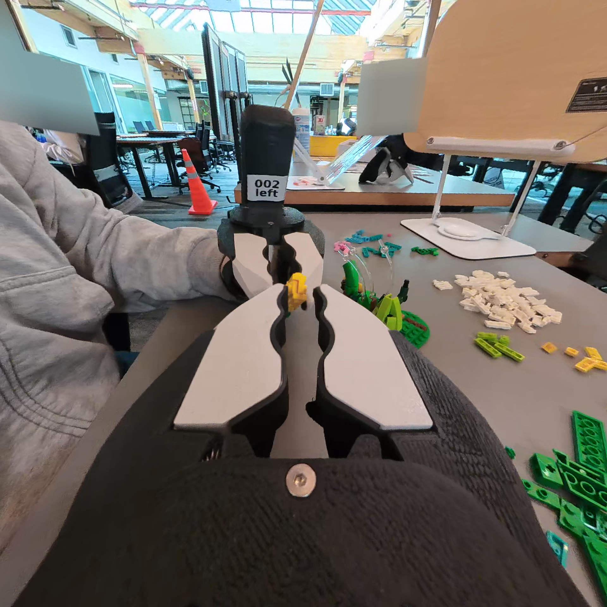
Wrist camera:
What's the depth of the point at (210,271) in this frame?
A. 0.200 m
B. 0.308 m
B
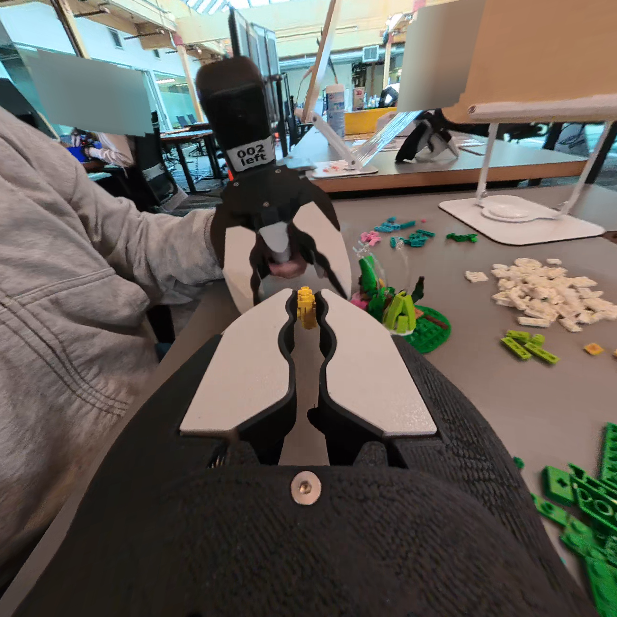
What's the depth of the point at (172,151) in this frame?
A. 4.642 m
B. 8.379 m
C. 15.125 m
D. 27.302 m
A
